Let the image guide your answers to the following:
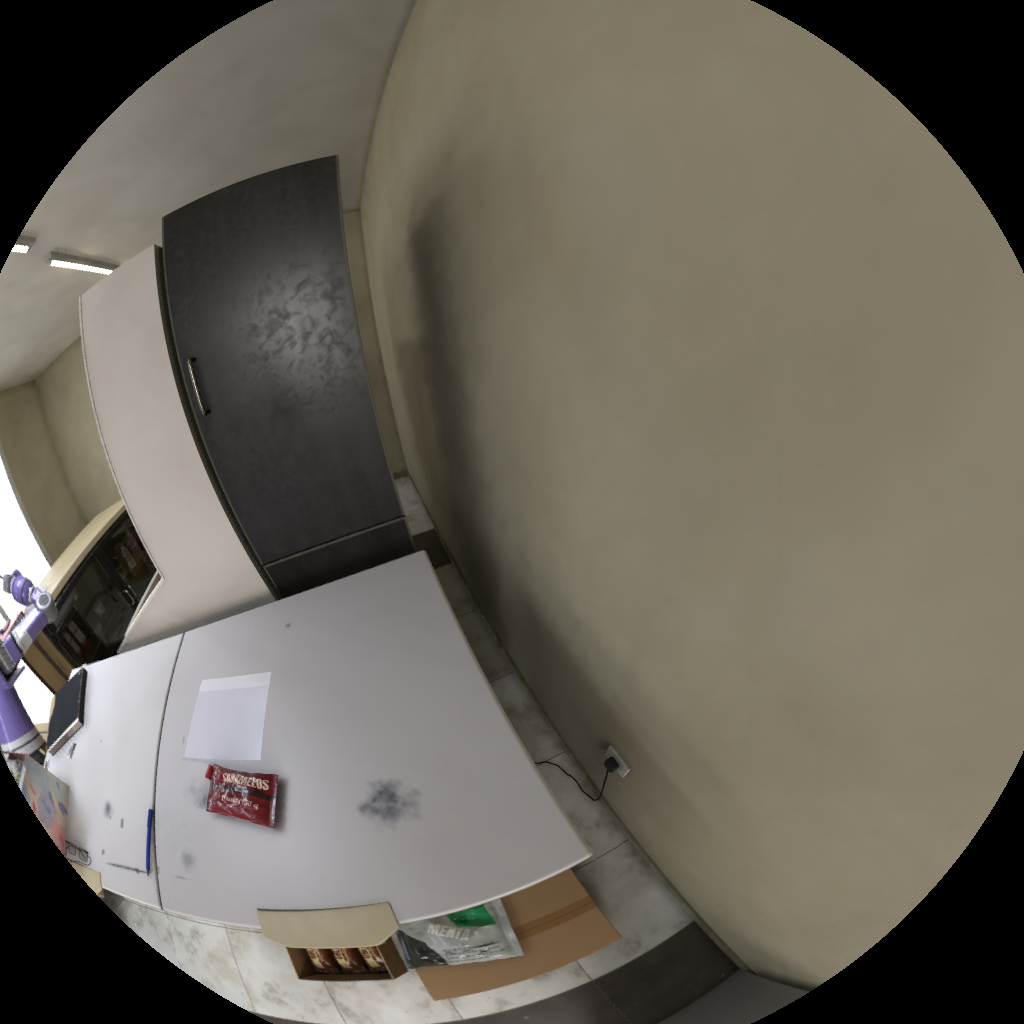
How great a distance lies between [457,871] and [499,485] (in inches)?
29.59

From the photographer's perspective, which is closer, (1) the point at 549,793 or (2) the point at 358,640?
(1) the point at 549,793

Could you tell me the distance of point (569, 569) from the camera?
600 millimetres

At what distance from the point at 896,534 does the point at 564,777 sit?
1.31 metres

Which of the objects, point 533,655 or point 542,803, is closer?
point 542,803

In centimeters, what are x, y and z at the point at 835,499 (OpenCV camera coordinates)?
(22.2, -0.9, 15.9)

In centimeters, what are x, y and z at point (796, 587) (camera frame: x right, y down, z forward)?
(23.1, 6.1, 20.4)

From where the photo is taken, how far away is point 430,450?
5.259 ft

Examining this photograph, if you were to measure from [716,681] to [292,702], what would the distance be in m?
0.64

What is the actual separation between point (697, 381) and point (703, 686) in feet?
1.14

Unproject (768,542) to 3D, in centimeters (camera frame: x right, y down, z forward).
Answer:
(21.1, 2.5, 22.4)

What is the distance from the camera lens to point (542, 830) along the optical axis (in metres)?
0.28

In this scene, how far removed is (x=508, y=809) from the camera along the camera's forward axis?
11.93 inches

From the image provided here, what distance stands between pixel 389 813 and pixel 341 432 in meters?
0.71

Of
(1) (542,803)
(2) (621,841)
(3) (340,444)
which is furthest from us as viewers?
(2) (621,841)

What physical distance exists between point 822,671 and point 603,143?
529 millimetres

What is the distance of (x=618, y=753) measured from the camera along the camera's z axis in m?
0.64

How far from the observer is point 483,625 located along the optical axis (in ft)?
5.54

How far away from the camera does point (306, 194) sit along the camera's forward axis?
1.236 ft

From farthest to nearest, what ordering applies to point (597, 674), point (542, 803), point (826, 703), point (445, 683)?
1. point (597, 674)
2. point (445, 683)
3. point (542, 803)
4. point (826, 703)

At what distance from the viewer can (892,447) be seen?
0.358 feet

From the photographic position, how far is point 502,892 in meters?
0.21

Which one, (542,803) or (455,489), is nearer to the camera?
(542,803)
